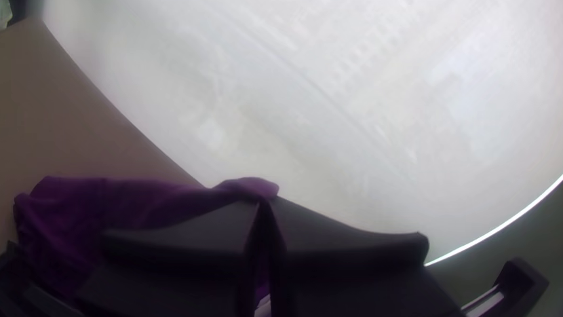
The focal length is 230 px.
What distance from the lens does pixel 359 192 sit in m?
0.655

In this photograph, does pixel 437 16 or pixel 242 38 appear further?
pixel 242 38

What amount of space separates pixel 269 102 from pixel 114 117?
36.4 centimetres

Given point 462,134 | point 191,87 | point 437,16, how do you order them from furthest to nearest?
point 191,87
point 462,134
point 437,16

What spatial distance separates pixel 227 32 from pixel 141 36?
0.270 meters

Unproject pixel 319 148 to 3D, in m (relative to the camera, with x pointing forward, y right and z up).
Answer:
(0.601, 0.098, 0.026)

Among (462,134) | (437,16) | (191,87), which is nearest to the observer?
(437,16)

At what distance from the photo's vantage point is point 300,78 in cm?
52.3

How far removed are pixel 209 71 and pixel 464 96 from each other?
0.631 meters

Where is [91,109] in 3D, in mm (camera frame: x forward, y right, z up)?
(348, -384, 91)

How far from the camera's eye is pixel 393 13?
0.375 metres

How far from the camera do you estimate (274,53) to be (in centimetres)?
50.2

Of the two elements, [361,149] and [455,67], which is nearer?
[455,67]

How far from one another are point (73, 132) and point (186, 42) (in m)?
0.356

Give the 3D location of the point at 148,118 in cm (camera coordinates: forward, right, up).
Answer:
(65.8, -43.0, 12.3)

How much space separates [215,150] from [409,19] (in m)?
0.609

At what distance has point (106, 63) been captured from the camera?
565 mm

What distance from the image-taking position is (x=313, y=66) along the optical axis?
0.502m

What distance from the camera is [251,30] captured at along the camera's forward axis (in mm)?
478

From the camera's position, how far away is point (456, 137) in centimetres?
46.2

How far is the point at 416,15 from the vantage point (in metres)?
0.360

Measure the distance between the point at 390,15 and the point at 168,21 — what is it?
538 millimetres
